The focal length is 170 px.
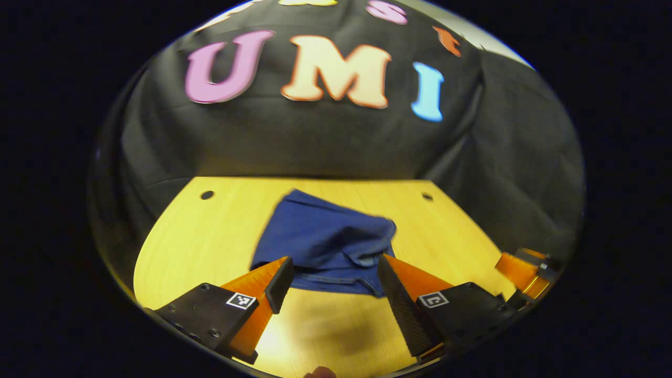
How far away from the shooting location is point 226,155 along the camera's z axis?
495 mm

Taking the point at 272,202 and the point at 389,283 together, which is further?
the point at 272,202

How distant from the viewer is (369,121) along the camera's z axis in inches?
19.94

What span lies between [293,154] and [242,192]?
23.2 centimetres

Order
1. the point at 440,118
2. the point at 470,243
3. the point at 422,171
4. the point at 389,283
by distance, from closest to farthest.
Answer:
the point at 389,283
the point at 470,243
the point at 440,118
the point at 422,171

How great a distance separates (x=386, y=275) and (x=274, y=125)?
0.514 metres

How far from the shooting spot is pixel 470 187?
0.692 metres

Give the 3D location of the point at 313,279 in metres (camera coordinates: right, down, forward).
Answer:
(-0.043, 0.193, 0.280)

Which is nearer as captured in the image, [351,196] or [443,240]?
[443,240]

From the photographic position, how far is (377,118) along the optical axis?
504 millimetres

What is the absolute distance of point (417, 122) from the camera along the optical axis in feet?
1.754

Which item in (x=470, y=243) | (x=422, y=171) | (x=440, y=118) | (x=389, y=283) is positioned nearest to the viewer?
(x=389, y=283)

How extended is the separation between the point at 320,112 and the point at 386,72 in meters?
0.282

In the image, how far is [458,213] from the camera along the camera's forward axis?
54.8 centimetres

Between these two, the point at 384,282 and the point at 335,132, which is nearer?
the point at 384,282

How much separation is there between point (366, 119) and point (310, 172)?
0.291 metres

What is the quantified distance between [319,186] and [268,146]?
24.5 cm

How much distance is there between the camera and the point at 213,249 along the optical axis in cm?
30.0

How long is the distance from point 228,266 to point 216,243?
87 millimetres

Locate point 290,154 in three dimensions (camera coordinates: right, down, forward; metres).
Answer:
(-0.155, -0.140, 0.540)

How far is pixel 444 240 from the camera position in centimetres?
41.9

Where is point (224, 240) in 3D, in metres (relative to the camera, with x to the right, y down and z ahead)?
(-0.277, 0.138, 0.333)

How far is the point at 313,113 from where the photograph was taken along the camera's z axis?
1.500ft
